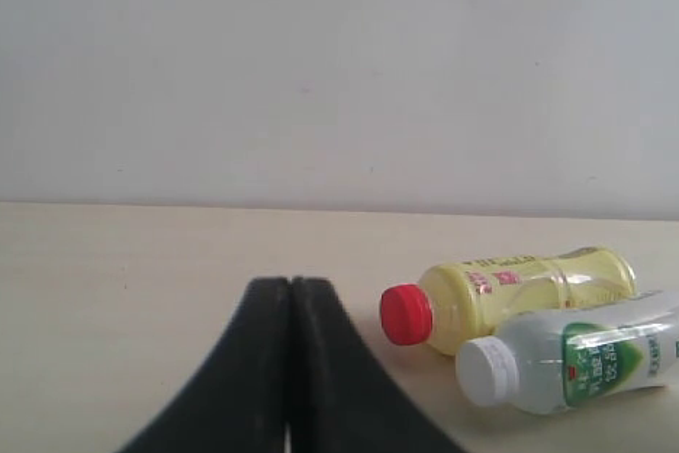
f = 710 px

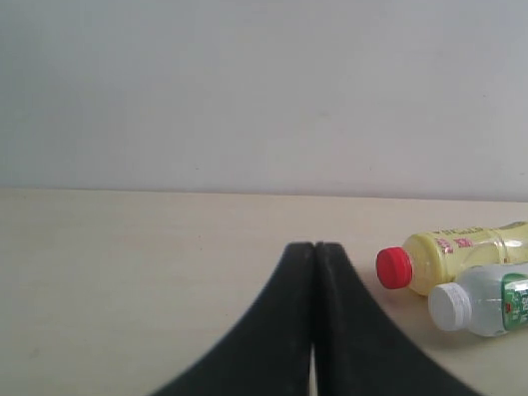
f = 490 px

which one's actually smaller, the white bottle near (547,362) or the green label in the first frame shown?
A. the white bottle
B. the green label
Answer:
B
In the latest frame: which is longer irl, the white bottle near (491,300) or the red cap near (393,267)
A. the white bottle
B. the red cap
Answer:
A
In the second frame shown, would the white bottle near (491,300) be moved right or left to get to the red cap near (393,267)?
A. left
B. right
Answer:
A
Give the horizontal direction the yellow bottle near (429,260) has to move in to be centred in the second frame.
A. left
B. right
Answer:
A
